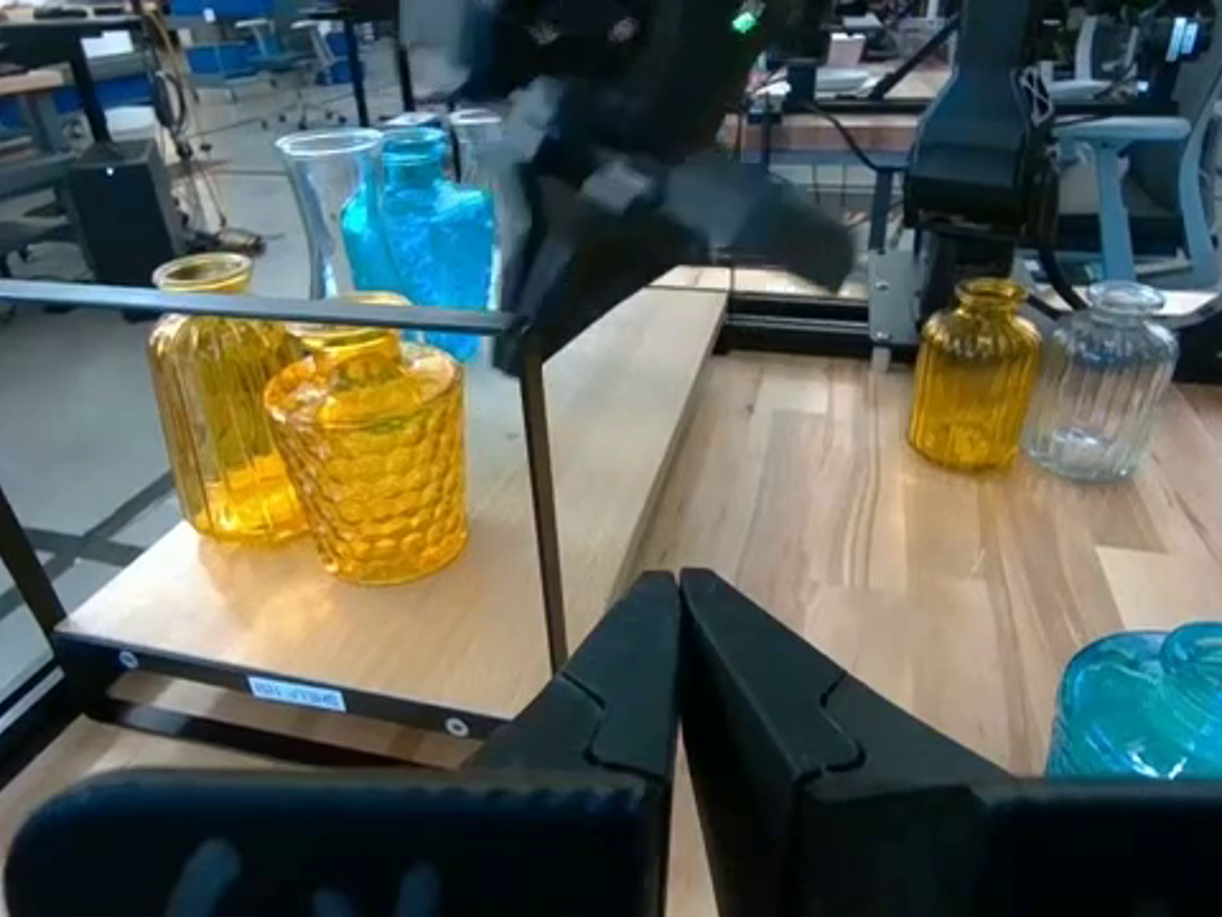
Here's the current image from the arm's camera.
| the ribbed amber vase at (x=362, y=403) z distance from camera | 0.30 metres |
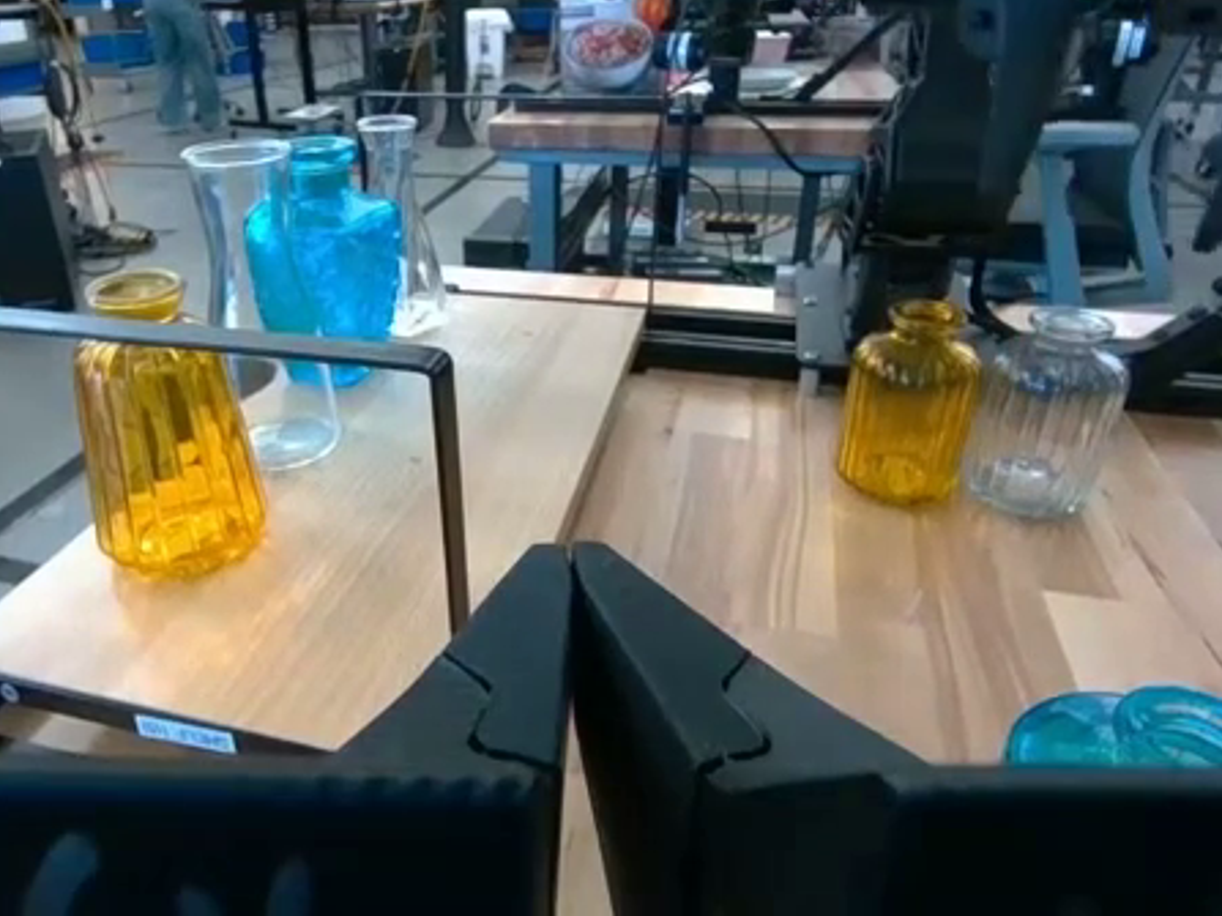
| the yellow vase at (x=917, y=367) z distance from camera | 0.44 metres |
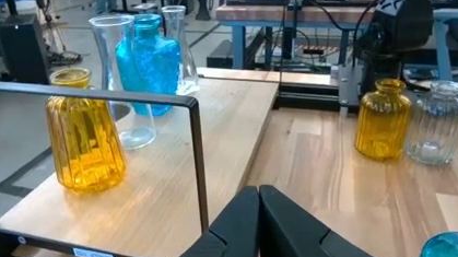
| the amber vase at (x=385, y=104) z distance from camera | 0.44 metres |
